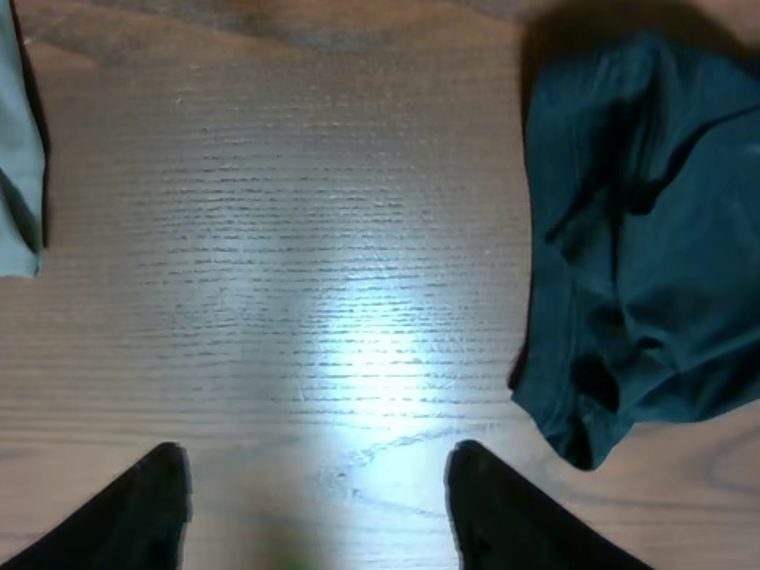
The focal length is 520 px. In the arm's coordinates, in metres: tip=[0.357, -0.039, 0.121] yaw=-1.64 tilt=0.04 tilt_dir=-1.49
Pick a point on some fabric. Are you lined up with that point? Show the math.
Fabric: pixel (675, 136)
Spot straight below the gripper: (304, 228)
Gap right in the picture ≈ 0.124 m
Gap up in the picture ≈ 0.044 m
Picture right, in the arm's axes = (cos(yaw), sin(yaw)) = (cos(-1.64), sin(-1.64)) = (-0.069, -0.998)
Picture up, in the arm's axes = (-sin(yaw), cos(yaw)) = (0.998, -0.069)
Move = gap right · picture right + gap up · picture up = 0.124 · (-0.069, -0.998) + 0.044 · (0.998, -0.069) = (0.035, -0.127) m
New position = tip + move = (0.357, -0.039) + (0.035, -0.127) = (0.392, -0.166) m
Length of the move = √(0.035² + (-0.127)²) = 0.132 m
Lined up (within 0.02 m)? 0.132 ≥ 0.02, so no
